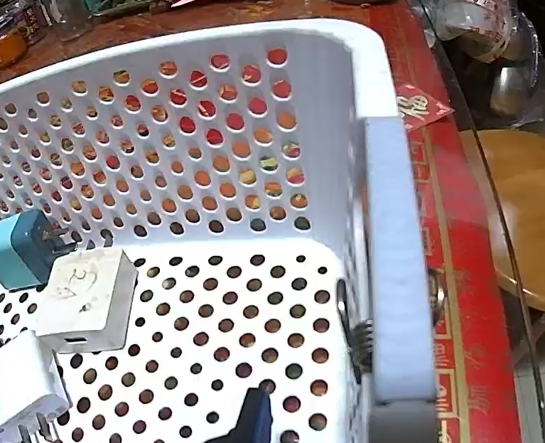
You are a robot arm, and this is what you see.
(1) How far is pixel (172, 274) from pixel (44, 60)?
a) 42.4 inches b) 20.6 inches
Solution: b
(2) How far is pixel (43, 212) from pixel (379, 6)?
a) 17.2 inches b) 31.7 inches
Solution: a
(3) How far is pixel (204, 153) from pixel (414, 302)?
a) 24.1 inches b) 6.1 inches c) 9.6 inches d) 15.2 inches
Solution: b
(4) depth check: pixel (44, 60) vs pixel (153, 79), which is farther
a) pixel (153, 79) b) pixel (44, 60)
Solution: b
(5) In this picture, how far from the camera is pixel (43, 212)?
a) 5.8 inches b) 3.6 inches c) 9.3 inches
Solution: c
(6) How far is pixel (379, 6) from where the picture was taken?
a) 18.7 inches b) 4.5 inches c) 7.2 inches d) 11.6 inches
Solution: a
